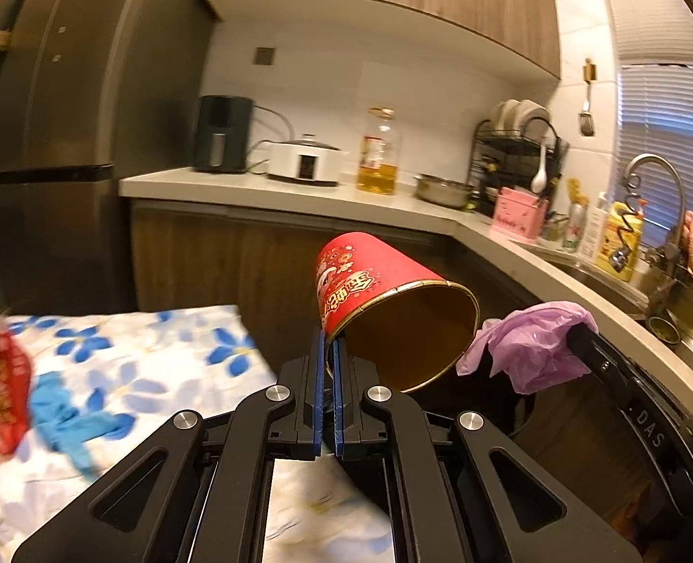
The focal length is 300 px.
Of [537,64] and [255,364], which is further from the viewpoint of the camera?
[537,64]

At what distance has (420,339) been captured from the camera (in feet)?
0.532

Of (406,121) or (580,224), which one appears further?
(406,121)

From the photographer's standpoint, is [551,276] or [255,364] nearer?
[255,364]

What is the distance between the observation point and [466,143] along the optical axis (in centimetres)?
126.8

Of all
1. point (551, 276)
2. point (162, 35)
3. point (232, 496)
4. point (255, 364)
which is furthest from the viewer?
point (162, 35)

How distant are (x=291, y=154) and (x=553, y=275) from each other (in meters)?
0.844

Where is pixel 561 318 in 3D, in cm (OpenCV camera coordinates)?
(12.8, 2.4, 14.1)

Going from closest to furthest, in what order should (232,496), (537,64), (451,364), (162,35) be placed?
(232,496) → (451,364) → (162,35) → (537,64)

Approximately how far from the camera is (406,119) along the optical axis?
1195 mm

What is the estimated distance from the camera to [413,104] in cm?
116.7

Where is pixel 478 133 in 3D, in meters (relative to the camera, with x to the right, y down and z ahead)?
(0.663, -0.716, 1.227)

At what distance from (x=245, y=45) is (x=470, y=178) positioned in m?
1.261

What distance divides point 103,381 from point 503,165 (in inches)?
62.06

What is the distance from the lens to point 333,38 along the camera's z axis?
3.264 ft

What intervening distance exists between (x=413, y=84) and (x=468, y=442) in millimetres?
1450

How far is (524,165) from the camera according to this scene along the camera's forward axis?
102.9 centimetres

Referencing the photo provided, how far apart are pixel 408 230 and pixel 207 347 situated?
629 mm

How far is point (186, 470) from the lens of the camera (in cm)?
5.2

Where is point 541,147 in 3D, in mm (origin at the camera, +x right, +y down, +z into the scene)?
(789, -514, 902)

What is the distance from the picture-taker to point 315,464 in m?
0.253

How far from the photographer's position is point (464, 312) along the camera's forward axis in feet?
0.466

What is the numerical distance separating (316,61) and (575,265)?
130.4 centimetres
